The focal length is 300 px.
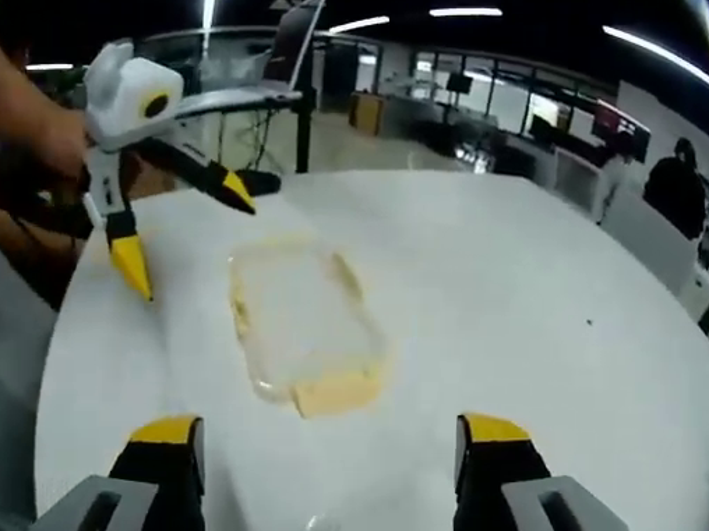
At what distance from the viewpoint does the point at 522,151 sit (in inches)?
134.99

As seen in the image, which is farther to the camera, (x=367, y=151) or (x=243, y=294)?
(x=367, y=151)

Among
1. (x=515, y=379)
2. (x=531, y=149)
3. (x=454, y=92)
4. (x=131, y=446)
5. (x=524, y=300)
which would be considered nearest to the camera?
(x=131, y=446)

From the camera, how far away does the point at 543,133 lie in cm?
349.0

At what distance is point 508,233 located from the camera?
1.553 ft

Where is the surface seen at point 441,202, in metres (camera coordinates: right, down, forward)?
(0.163, -0.117, 0.527)

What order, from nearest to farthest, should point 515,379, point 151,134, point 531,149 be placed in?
point 151,134
point 515,379
point 531,149

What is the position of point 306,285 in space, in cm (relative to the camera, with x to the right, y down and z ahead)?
(-4.7, 1.9, 28.6)

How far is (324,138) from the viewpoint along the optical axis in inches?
156.83

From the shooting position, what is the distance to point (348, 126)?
4.99 meters

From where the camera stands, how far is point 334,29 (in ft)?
14.26

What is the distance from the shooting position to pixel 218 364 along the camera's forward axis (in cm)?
19.7

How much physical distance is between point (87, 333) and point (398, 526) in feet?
0.97

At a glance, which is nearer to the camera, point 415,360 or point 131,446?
point 131,446

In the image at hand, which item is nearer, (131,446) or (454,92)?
(131,446)

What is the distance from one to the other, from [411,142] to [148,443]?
5211 mm

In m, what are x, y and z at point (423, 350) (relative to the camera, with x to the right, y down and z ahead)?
(0.060, 0.071, 0.240)

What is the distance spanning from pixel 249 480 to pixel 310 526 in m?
0.05

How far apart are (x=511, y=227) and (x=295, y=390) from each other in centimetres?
48.5

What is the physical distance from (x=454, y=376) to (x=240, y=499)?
182 millimetres

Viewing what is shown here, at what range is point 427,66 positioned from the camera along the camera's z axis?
4.62 meters

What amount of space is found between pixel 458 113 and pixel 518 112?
109.0 cm

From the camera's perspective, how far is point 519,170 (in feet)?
11.44
